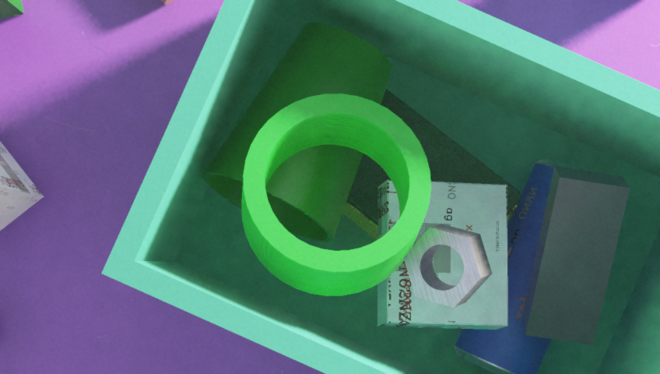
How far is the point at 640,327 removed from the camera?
96.9cm

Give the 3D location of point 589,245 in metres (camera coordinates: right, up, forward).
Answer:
(0.151, -0.034, 0.952)

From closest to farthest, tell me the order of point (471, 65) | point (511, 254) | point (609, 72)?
1. point (609, 72)
2. point (471, 65)
3. point (511, 254)

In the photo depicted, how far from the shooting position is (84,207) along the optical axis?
1.049m

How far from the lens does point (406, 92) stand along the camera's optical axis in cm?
104.9

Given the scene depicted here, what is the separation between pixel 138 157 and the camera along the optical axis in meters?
1.050

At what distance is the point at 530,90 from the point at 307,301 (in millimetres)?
213

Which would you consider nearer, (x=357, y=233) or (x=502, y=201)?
(x=502, y=201)

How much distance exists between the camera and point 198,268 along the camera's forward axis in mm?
1044

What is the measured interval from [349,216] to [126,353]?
0.172 meters

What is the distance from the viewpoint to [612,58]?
1.054 meters

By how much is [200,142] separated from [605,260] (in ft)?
0.819

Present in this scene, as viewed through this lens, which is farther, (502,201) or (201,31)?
(201,31)

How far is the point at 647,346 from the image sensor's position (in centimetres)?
92.9

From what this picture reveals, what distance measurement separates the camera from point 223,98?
0.909 m

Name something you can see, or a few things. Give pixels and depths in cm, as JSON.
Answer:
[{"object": "block", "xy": [574, 255], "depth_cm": 95.4}, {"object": "nut", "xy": [426, 275], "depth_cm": 87.9}]

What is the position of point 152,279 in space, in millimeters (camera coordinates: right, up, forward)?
(-90, -47, 827)

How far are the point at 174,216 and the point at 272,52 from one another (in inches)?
6.63
